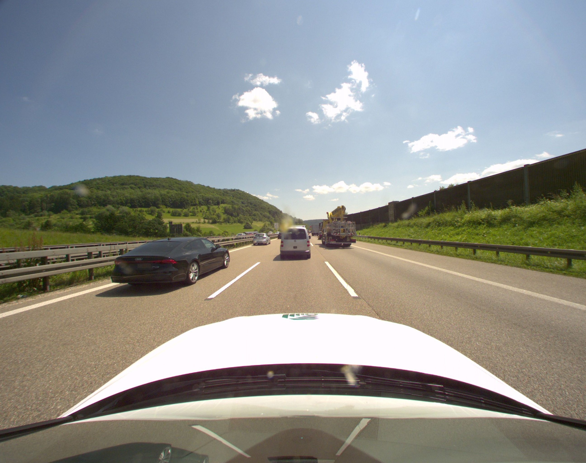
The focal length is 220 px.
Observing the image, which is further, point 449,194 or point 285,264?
point 449,194

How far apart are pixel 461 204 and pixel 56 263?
2788cm

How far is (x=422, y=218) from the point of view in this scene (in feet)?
81.5

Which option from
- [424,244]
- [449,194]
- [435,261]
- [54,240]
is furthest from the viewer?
[54,240]

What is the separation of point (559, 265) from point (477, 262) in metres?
2.43

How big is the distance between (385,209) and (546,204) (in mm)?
27278

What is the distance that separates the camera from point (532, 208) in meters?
13.5

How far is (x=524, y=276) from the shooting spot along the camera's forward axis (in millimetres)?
6797

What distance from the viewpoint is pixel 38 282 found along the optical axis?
627 cm

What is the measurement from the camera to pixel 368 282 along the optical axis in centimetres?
639

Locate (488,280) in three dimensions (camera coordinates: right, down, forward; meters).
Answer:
(5.48, 1.42, 6.27)

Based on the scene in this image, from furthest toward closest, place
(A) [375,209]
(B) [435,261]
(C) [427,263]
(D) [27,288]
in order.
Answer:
1. (A) [375,209]
2. (B) [435,261]
3. (C) [427,263]
4. (D) [27,288]

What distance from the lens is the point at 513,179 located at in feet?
53.4

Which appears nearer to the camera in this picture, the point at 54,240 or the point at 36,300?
the point at 36,300

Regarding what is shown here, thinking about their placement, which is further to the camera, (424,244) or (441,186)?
(441,186)

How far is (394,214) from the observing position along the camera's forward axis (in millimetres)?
35621

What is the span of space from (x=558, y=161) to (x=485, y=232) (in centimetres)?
564

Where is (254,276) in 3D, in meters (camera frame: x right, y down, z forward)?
(-1.45, 1.57, 7.53)

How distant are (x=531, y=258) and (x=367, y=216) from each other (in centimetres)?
4081

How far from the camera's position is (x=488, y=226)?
1534cm

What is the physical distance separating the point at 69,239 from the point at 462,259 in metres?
40.6

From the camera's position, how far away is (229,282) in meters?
6.65

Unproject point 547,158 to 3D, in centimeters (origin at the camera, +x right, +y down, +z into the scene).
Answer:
(1606, -452, 1406)
